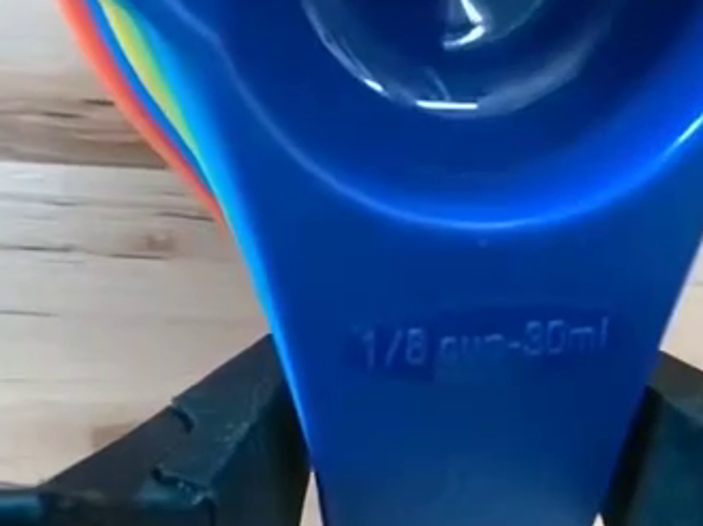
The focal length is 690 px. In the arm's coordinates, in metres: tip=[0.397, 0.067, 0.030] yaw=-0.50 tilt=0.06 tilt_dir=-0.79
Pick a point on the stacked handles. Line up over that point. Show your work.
Stacked handles: pixel (475, 415)
Going straight down, the gripper lands at: (449, 341)
Error right in the image ≈ -0.003 m
Error up in the image ≈ 0.011 m (measured parallel to the ground, though from here the point appears below the landing spot)
Image right, in the arm's axes = (cos(yaw), sin(yaw)) = (cos(-0.50), sin(-0.50)) = (0.878, -0.479)
Image up, in the arm's axes = (-sin(yaw), cos(yaw)) = (0.479, 0.878)
Move = error right · image right + error up · image up = -0.003 · (0.878, -0.479) + 0.011 · (0.479, 0.878) = (0.003, 0.011) m
Goal = tip + move = (0.397, 0.067) + (0.003, 0.011) = (0.400, 0.078) m
Distance to move = √(0.003² + 0.011²) = 0.011 m
Lined up already (within 0.02 m)? 0.011 < 0.02, so yes
